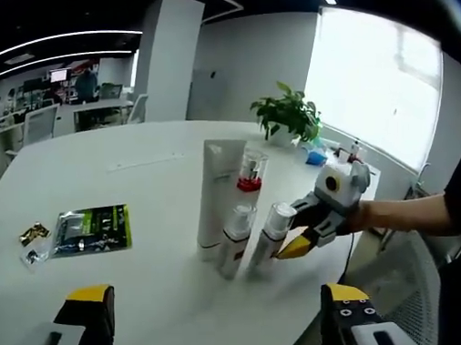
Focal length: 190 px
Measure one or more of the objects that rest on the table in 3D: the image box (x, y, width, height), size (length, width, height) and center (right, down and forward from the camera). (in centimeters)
1. white squeeze tube: [216, 204, 40, 75], [3.2, 2.0, 12.1], [0.2, 9.9, 23.4] cm

